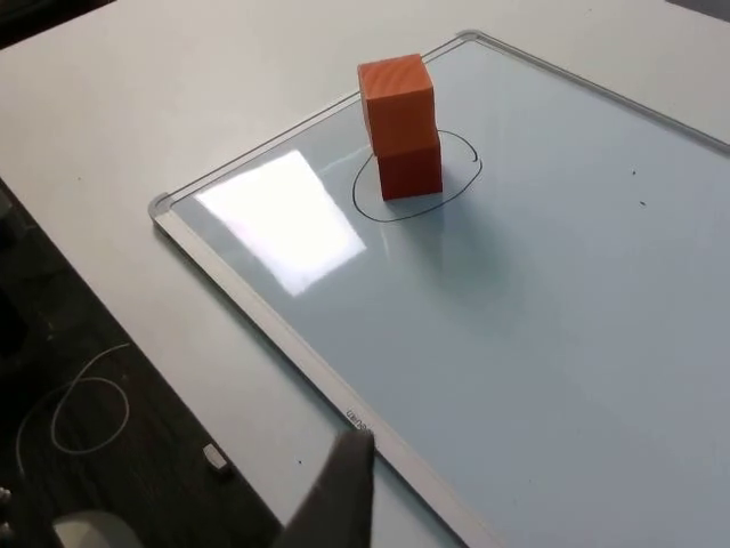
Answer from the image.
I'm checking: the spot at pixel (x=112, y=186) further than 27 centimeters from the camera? yes
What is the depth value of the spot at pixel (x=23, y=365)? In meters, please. Close to 1.437 meters.
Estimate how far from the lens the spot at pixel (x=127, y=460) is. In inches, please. Depth: 49.7 inches.
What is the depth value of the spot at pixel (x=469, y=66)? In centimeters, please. 70.5 centimeters.
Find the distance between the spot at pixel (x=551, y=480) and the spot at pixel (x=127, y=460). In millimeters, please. I get 1034 millimeters.
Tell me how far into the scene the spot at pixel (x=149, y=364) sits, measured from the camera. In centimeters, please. Close to 49.6 centimeters.
